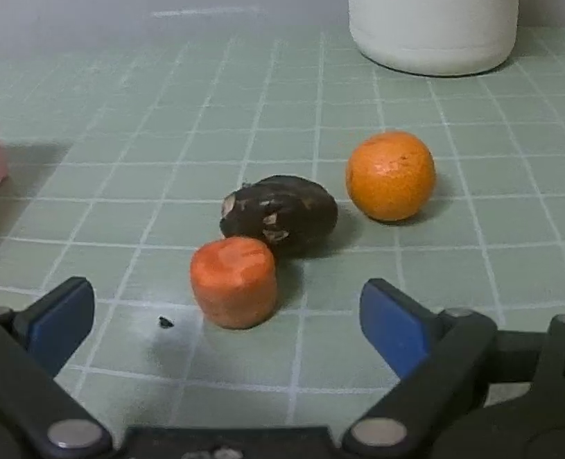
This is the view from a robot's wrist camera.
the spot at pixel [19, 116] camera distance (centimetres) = 33.3
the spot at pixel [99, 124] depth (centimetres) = 31.2
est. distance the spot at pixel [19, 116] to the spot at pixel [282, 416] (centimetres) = 29.6
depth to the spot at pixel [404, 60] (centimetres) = 32.1
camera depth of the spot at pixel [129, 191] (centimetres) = 25.1
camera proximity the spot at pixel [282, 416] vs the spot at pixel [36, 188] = spot at pixel [282, 416]
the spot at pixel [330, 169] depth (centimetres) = 25.4
